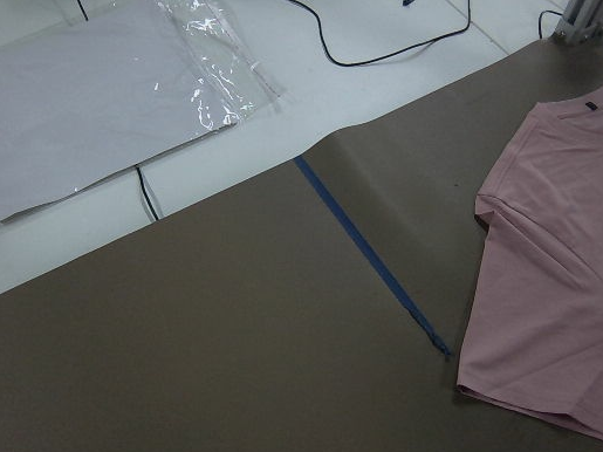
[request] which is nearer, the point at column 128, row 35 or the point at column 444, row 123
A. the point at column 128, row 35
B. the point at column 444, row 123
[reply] B.
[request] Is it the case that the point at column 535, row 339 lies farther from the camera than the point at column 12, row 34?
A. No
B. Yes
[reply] A.
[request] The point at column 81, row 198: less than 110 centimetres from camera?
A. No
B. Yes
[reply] B.
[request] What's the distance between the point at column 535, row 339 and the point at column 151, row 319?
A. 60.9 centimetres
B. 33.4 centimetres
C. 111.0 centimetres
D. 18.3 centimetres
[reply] B.
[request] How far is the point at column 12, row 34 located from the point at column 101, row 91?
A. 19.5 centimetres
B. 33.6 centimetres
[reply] A.
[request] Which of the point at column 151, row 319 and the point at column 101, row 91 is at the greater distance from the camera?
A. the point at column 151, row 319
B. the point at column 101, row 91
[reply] B.
